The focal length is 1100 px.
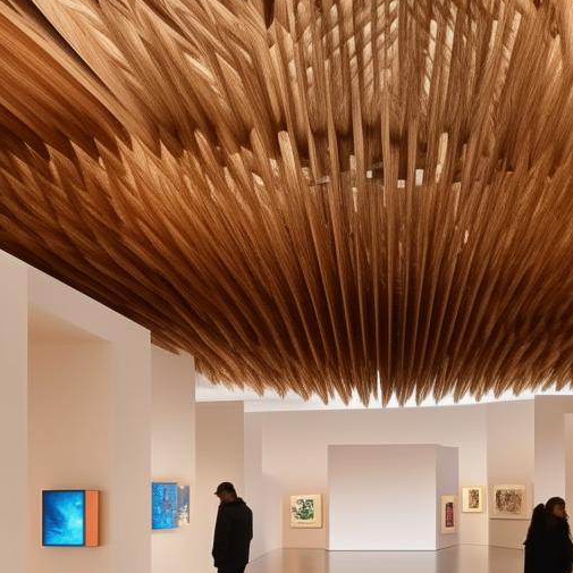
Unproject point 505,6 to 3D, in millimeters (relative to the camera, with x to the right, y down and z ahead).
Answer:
(1191, -1529, 5877)

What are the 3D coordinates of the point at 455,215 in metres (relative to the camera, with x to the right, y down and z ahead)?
(1.75, -0.74, 11.26)

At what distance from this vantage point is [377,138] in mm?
9285

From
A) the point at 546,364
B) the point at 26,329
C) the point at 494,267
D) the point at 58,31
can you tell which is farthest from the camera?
the point at 546,364

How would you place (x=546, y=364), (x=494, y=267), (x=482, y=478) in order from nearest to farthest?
(x=494, y=267) → (x=546, y=364) → (x=482, y=478)

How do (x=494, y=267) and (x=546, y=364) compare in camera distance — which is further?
(x=546, y=364)

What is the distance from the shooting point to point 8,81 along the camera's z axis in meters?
7.96

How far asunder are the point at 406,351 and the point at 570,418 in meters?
3.63

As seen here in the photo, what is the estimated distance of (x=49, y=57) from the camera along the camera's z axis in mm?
7531

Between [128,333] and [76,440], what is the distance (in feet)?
3.59

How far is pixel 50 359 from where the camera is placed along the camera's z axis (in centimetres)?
996

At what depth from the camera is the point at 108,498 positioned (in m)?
9.73

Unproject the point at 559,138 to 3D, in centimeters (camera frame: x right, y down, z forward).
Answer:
(224, -121, 882)

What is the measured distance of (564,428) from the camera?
15950mm

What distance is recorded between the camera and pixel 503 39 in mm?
6630

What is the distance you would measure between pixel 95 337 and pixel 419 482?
41.6 ft

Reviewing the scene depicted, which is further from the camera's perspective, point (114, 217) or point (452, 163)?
point (114, 217)

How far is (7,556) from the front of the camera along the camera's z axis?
804 cm

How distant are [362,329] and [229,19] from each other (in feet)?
33.6

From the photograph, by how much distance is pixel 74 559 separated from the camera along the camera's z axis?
9.91 metres

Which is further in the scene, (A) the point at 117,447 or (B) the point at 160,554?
(B) the point at 160,554

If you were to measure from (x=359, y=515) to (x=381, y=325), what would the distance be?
6.16 m

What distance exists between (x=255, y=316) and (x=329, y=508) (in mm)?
6817
